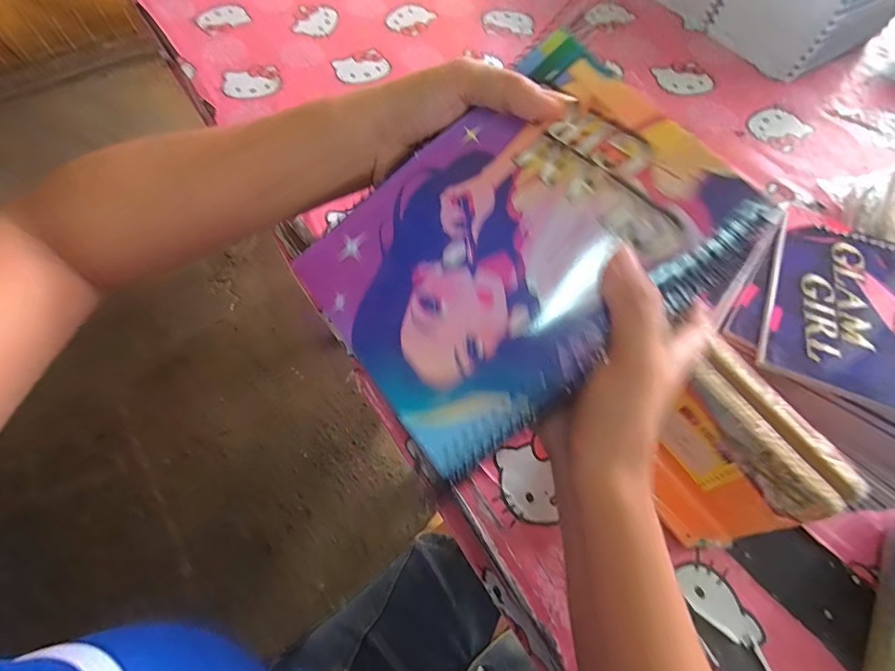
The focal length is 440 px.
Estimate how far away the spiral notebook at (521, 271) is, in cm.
23.1
